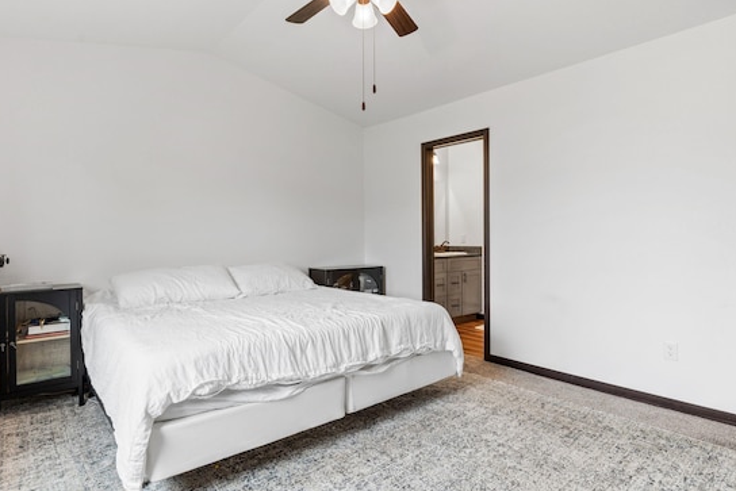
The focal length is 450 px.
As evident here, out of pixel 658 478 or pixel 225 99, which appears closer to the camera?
pixel 658 478

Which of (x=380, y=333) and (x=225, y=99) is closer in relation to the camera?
(x=380, y=333)

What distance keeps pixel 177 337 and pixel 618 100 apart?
3100 millimetres

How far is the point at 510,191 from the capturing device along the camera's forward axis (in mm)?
3736

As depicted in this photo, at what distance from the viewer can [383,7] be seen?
211cm

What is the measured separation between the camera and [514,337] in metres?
3.78

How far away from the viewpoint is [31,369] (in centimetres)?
286

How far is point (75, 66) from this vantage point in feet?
11.0

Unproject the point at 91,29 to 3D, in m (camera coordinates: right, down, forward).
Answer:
(-2.01, -1.57, 3.17)

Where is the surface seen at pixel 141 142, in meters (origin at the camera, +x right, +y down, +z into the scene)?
(-1.88, -0.86, 3.66)

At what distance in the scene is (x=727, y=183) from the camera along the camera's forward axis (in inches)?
103

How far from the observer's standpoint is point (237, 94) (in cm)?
418

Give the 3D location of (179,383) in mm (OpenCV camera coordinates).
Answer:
(-764, 557, 1798)

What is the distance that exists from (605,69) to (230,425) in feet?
10.5

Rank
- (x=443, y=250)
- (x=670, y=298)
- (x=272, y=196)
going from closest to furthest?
(x=670, y=298), (x=272, y=196), (x=443, y=250)

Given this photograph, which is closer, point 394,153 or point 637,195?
point 637,195

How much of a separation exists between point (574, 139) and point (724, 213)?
3.43ft

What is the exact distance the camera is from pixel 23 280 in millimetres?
3199

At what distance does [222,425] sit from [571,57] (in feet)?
10.5

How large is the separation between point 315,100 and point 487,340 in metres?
2.91

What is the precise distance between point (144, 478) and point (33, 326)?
5.82ft

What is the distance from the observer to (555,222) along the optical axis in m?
3.45

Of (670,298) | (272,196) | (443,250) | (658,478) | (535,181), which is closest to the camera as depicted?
(658,478)
